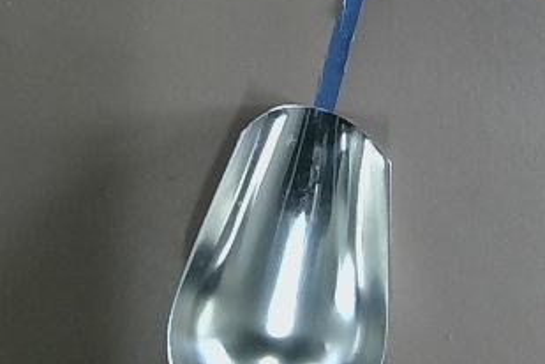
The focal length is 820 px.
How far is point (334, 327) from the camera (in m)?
0.371
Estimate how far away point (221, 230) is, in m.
0.372
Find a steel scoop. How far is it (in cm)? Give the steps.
Pixel: (279, 308)
Edges: (187, 267), (385, 338)
Apparent size = sqrt((385 - 187)**2 + (338 - 267)**2) = 210 px
Actual size ~ 9.7 cm
Depth = focal length * actual size / apparent size = 820 * 9.7 / 210 = 37.9 cm
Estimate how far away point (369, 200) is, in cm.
37.6
